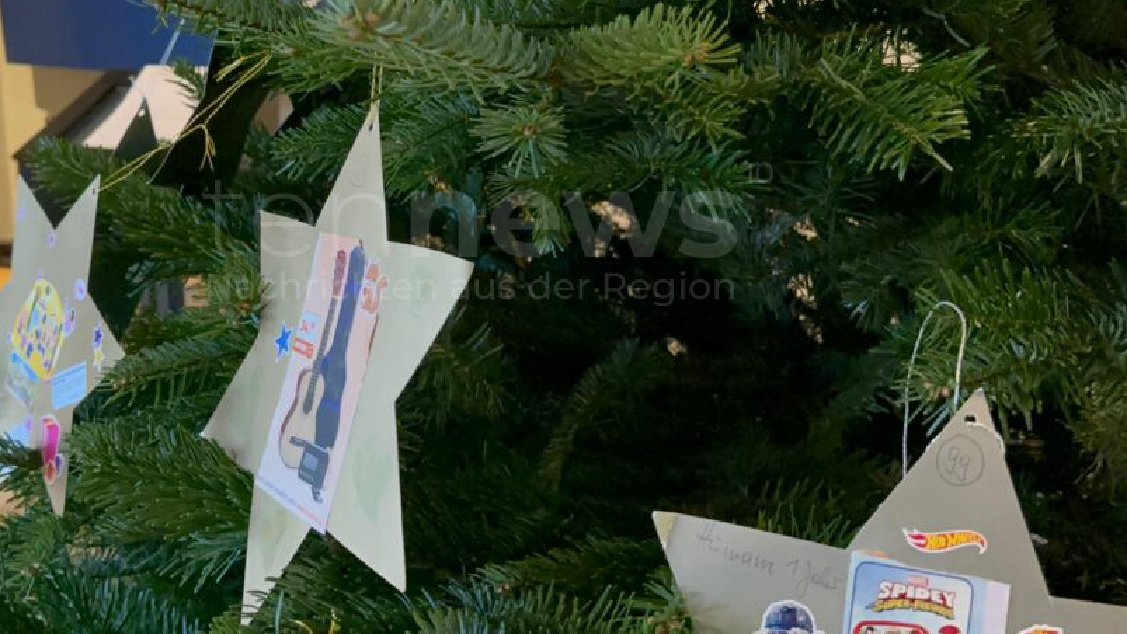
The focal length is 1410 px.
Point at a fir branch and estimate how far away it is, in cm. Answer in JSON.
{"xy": [425, 41], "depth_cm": 58.1}
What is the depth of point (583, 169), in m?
0.666
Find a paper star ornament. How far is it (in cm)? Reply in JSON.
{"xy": [331, 378], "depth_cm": 70.4}
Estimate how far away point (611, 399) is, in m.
0.845
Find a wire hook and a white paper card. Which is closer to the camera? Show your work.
Wire hook: pixel (914, 368), depth ≈ 61.6 cm
White paper card: pixel (320, 380), depth ≈ 71.1 cm
Compare the depths: 61.6 < 71.1
Closer: wire hook
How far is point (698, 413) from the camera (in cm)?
90.5
